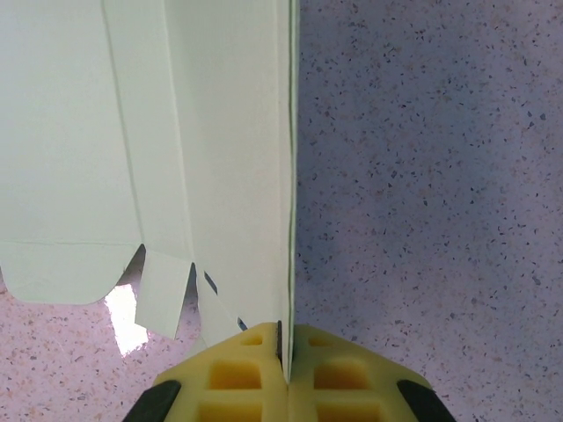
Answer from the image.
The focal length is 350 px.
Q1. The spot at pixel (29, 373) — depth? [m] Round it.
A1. about 0.23 metres

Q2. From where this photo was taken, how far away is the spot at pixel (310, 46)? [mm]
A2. about 221 millimetres

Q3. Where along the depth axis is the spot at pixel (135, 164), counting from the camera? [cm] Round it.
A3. about 21 centimetres

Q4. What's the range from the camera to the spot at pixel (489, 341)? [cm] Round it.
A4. about 23 centimetres

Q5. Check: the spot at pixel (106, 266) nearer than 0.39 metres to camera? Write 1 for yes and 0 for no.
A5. 1

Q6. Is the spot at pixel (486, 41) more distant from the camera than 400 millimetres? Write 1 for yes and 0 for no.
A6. 0

